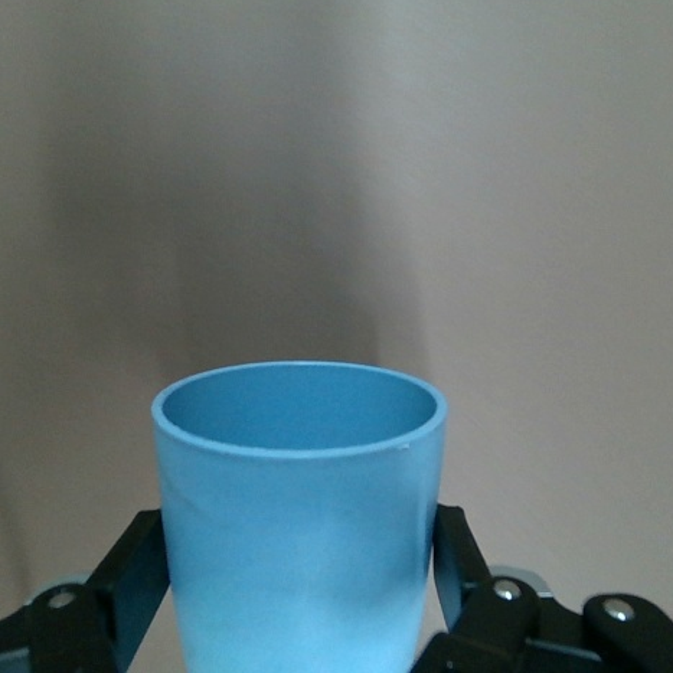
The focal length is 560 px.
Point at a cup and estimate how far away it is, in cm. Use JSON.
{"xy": [300, 464], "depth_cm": 12.2}
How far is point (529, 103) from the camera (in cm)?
23.1
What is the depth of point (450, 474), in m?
0.217
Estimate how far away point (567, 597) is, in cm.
21.3
